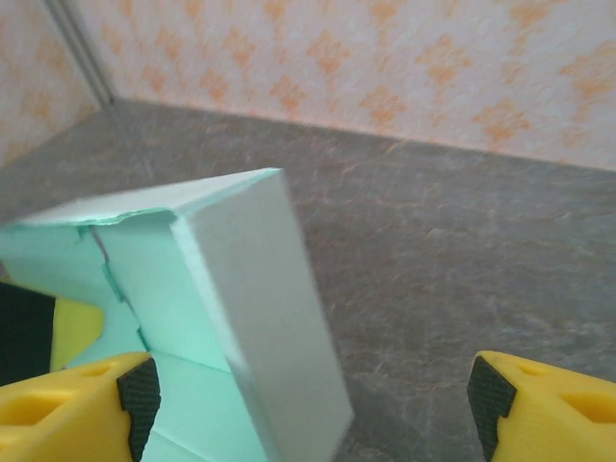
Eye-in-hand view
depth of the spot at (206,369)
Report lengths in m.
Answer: 0.198 metres
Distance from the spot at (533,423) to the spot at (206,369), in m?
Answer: 0.166 metres
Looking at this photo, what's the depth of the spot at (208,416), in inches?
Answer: 6.9 inches
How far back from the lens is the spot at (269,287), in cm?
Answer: 11.3 centimetres
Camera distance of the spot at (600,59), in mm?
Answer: 344 millimetres
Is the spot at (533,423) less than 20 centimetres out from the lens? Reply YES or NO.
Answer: YES
